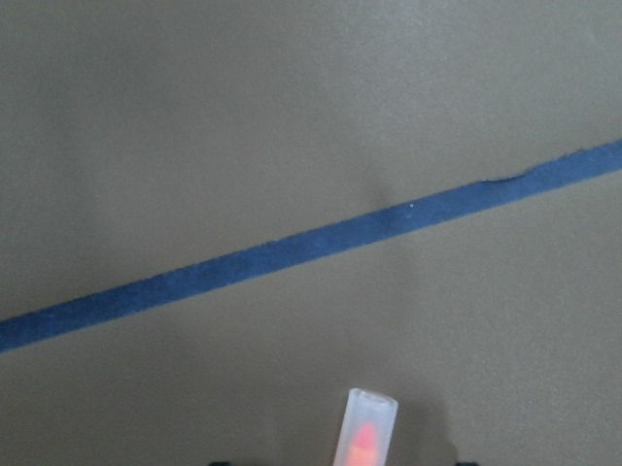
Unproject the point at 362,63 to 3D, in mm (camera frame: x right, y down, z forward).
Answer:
(18, -60, 159)

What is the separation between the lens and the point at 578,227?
15.7cm

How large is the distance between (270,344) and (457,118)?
0.101 m

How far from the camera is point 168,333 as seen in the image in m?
0.152

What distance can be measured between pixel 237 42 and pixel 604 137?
133 millimetres

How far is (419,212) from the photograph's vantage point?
0.512ft

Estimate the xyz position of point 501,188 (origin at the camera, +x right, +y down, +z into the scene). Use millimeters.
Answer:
(66, -16, 157)

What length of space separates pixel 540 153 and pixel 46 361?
18.3 cm

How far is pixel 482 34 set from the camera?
0.160 m

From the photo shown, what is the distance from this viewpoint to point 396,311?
0.154 meters

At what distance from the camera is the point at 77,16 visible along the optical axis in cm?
15.7

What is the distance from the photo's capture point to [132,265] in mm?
153

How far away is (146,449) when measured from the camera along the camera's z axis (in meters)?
0.149

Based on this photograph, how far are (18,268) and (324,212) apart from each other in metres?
0.105

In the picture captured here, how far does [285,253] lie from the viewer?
154 millimetres

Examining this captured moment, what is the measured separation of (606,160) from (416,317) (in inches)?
3.45

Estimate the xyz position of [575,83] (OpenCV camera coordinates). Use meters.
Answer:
(0.094, -0.054, 0.160)
